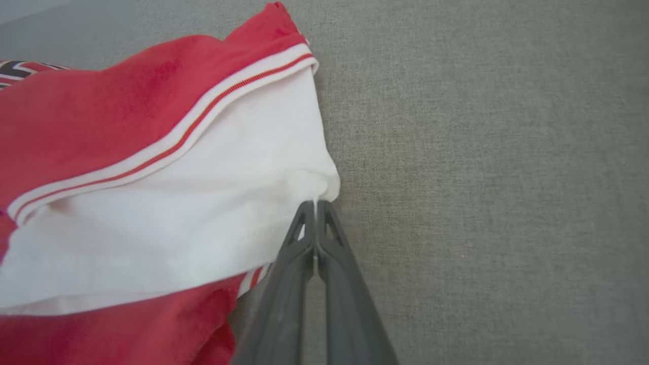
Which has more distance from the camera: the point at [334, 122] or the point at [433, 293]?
point at [334, 122]
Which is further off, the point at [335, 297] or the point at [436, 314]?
point at [436, 314]
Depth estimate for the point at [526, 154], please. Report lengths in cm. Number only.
12.0
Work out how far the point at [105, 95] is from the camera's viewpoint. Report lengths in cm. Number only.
13.9
